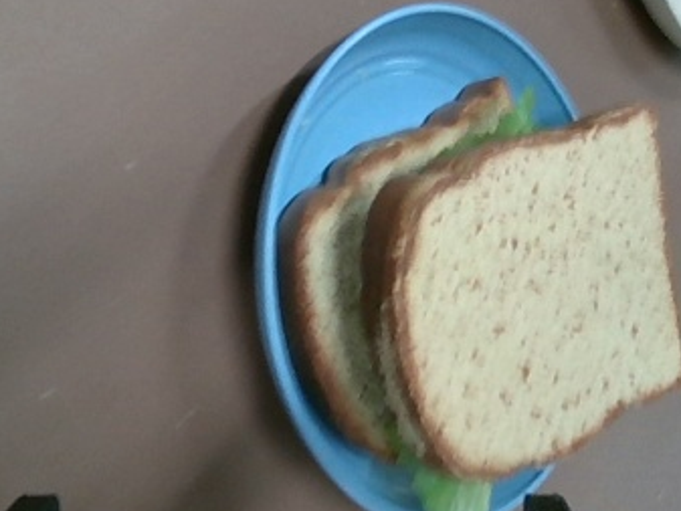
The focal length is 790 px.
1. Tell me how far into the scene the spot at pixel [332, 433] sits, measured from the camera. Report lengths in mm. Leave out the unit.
273
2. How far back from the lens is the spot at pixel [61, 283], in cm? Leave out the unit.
22
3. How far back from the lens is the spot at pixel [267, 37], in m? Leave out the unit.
0.27
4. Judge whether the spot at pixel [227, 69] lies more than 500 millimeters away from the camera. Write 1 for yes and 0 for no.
0
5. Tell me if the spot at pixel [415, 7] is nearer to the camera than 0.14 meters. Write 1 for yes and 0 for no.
0
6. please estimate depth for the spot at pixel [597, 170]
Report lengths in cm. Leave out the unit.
29
